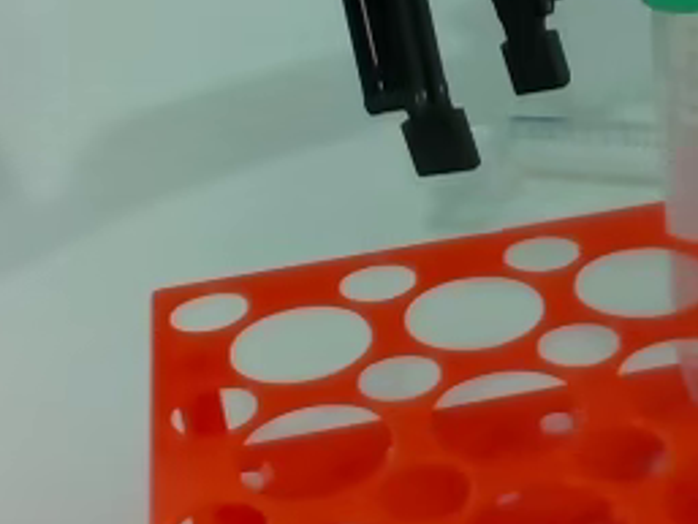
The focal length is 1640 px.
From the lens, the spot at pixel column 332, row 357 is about forty-four centimetres away.
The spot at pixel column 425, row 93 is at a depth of forty-eight centimetres.
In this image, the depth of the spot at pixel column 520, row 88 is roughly fifty-four centimetres.
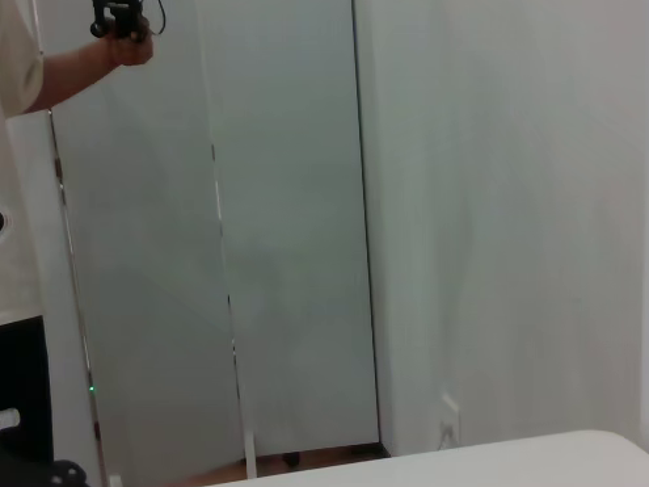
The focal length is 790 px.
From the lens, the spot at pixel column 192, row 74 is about one hundred ninety-five centimetres away.
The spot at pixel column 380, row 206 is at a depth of one hundred ninety-five centimetres.
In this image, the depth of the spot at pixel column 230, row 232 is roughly two hundred five centimetres.
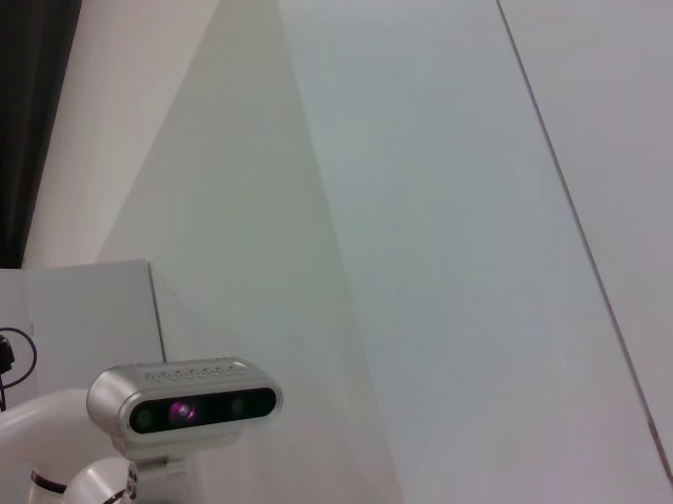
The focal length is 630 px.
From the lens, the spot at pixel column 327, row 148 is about ninety-eight centimetres away.
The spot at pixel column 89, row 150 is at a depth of two hundred forty-five centimetres.
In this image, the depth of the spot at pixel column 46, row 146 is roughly three hundred twenty-five centimetres.
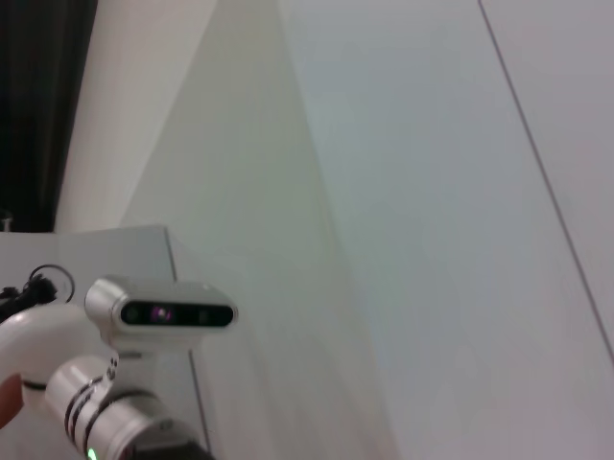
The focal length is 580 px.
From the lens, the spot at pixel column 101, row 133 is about two hundred sixty-three centimetres away.
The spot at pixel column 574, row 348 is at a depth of fifty-eight centimetres.
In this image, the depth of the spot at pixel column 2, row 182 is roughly three hundred seventy-three centimetres.
